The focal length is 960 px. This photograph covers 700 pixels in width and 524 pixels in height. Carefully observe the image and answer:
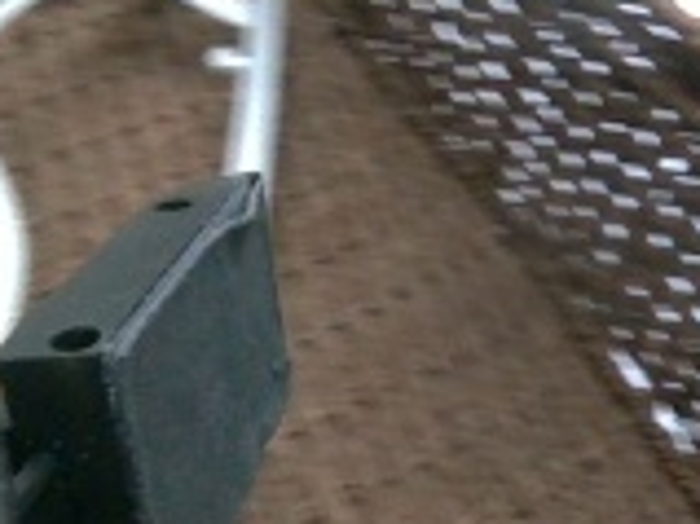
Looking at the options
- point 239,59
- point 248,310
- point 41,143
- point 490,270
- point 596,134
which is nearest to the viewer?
point 248,310

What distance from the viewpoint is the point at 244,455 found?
106mm

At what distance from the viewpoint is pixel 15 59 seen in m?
0.357

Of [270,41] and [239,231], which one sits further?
[270,41]

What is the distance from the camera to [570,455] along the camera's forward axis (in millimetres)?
266

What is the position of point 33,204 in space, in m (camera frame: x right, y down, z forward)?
(-0.094, -0.017, 0.317)

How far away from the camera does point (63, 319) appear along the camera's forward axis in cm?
8.7

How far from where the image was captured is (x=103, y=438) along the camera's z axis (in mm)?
83

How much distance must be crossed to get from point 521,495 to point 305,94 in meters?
0.169

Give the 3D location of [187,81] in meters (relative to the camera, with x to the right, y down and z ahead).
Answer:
(-0.054, -0.062, 0.356)

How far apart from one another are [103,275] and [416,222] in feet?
0.752

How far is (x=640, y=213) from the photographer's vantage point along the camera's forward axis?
9.65 inches

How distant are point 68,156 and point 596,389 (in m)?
0.184

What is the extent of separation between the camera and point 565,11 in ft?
0.810

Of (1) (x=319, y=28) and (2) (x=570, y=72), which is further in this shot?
(1) (x=319, y=28)

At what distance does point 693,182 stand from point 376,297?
111 millimetres

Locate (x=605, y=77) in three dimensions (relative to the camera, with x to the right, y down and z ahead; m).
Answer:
(0.065, -0.047, 0.240)

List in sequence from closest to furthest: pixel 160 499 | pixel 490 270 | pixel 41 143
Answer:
pixel 160 499 < pixel 490 270 < pixel 41 143

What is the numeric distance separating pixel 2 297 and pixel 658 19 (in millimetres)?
195

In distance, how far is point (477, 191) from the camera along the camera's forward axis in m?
0.326

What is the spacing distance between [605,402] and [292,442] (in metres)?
0.092

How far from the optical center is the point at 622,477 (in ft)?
0.857

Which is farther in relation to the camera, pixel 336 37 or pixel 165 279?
pixel 336 37
